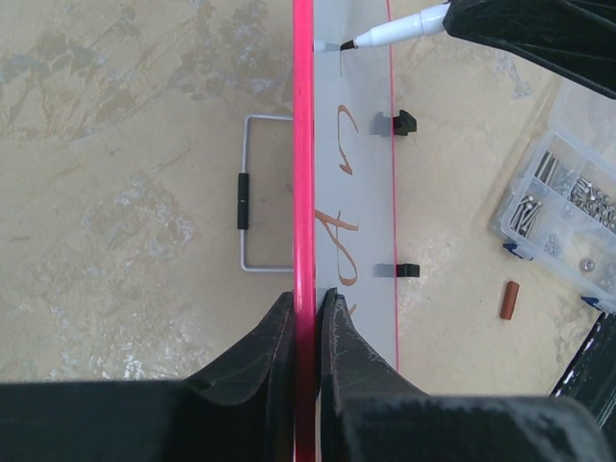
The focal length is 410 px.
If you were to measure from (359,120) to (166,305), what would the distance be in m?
0.26

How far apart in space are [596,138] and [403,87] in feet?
0.84

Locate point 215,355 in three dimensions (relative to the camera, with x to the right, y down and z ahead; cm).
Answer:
(-8.6, 11.6, 38.9)

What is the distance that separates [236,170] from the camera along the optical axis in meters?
0.41

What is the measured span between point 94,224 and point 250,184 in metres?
0.14

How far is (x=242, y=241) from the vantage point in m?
0.40

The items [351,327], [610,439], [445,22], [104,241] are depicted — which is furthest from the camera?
[610,439]

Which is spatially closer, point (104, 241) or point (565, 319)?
point (104, 241)

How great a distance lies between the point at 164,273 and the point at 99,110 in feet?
0.53

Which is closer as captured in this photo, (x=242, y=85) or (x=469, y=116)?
(x=242, y=85)

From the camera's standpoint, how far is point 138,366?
1.240 ft

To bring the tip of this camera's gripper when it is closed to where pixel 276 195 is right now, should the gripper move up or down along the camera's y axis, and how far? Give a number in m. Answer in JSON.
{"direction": "up", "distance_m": 0.060}

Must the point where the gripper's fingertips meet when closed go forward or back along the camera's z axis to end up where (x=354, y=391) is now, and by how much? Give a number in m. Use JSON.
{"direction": "back", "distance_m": 0.077}

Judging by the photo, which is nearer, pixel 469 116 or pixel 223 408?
pixel 223 408

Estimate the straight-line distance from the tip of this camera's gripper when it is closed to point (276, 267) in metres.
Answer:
0.26

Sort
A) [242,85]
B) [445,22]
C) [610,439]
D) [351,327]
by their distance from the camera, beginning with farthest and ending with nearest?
[610,439] > [242,85] > [445,22] > [351,327]

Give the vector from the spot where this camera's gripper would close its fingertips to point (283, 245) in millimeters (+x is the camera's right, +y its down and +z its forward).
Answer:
(-25, -11, 260)

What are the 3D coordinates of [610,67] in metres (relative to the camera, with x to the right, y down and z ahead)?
(0.116, -0.062, 0.149)

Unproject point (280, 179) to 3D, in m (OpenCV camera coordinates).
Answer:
(-0.026, -0.051, 0.414)

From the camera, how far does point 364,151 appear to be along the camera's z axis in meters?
0.23

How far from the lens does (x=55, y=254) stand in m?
0.38

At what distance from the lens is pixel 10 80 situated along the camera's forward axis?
1.251ft

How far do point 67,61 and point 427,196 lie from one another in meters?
0.37

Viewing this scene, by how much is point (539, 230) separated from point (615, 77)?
1.088 ft

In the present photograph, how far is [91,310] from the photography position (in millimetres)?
376

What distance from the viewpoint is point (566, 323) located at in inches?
17.88

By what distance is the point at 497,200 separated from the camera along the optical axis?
452 mm
